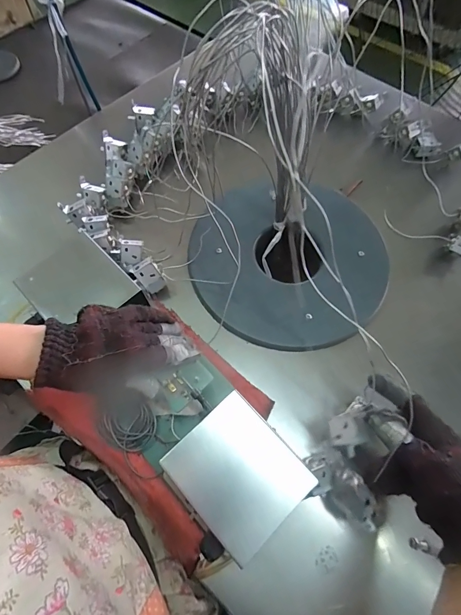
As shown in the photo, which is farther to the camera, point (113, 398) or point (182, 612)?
point (113, 398)

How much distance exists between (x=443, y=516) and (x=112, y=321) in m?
0.355

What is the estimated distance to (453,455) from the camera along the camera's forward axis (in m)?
0.312

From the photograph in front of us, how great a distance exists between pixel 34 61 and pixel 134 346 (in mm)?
1093

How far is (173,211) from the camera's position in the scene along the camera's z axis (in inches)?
22.16

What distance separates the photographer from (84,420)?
0.423m

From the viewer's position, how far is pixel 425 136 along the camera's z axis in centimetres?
64.7

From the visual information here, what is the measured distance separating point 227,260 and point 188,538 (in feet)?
1.236

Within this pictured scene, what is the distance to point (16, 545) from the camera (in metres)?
0.206

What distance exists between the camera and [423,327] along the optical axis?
0.593 metres

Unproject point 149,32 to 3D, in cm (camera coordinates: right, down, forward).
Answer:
(-26.3, -88.9, 112.4)

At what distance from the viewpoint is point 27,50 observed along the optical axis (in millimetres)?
1030

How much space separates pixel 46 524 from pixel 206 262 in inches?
15.74

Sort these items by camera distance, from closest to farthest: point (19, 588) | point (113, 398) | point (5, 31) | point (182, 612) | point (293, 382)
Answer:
1. point (19, 588)
2. point (182, 612)
3. point (113, 398)
4. point (293, 382)
5. point (5, 31)

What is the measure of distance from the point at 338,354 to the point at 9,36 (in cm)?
135.8

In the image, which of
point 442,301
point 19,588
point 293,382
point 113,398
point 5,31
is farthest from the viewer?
point 5,31

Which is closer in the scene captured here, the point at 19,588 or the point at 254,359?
the point at 19,588

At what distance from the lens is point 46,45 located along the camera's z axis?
1.004 metres

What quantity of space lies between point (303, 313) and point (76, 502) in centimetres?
36.4

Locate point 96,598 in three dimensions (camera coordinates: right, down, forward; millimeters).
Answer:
(-83, 180, 216)

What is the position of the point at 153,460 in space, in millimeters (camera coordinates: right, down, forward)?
(-93, 183, 416)

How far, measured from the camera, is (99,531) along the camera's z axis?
0.936 feet

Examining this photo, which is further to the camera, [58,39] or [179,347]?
[58,39]
